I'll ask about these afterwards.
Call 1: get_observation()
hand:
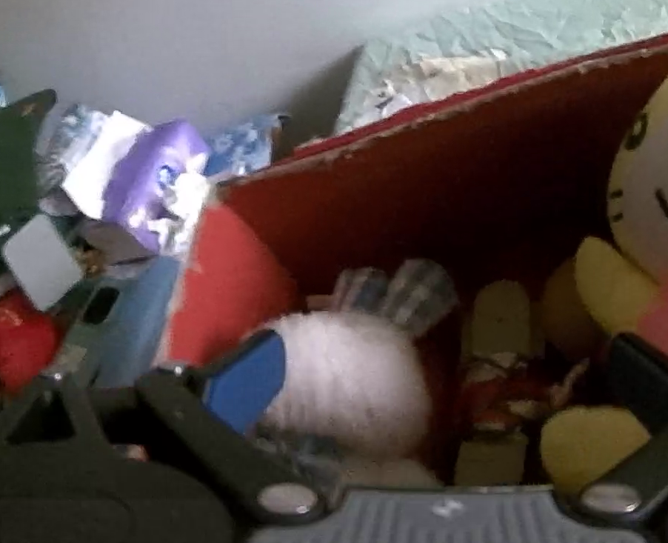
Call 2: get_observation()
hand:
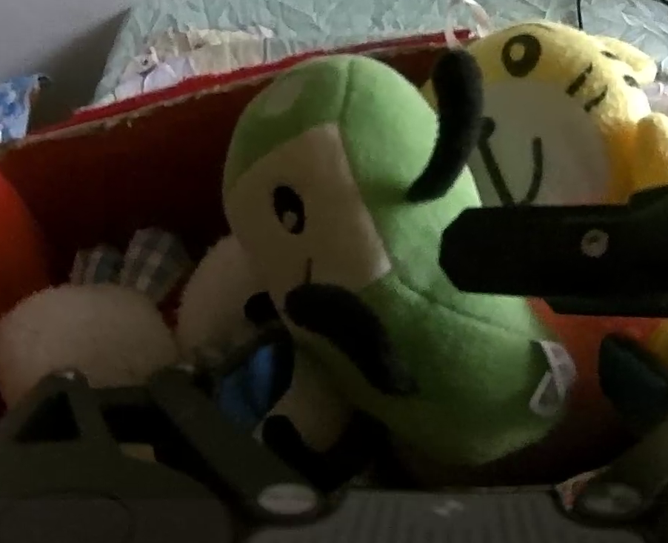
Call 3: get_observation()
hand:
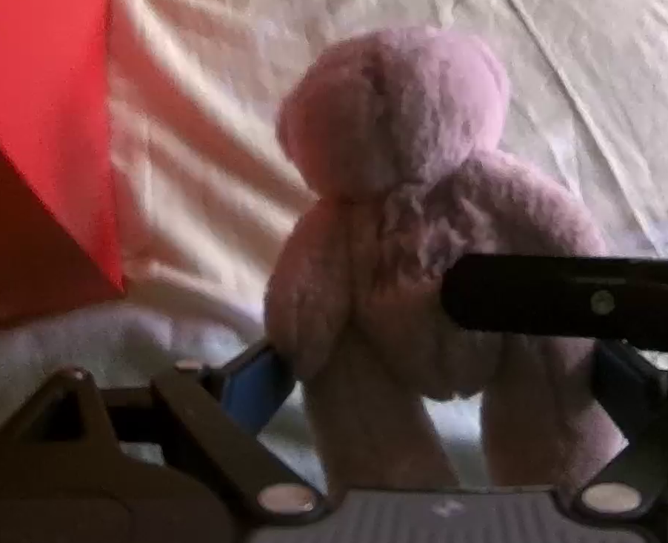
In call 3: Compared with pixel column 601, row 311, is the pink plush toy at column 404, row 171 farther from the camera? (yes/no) yes
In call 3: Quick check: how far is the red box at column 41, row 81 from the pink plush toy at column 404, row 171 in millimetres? 112
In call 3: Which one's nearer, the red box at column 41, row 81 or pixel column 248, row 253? red box at column 41, row 81
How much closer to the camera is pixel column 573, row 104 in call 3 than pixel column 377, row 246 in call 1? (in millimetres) 42
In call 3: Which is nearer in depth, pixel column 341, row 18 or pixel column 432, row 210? pixel column 432, row 210
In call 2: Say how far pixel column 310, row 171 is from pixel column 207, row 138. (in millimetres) 120
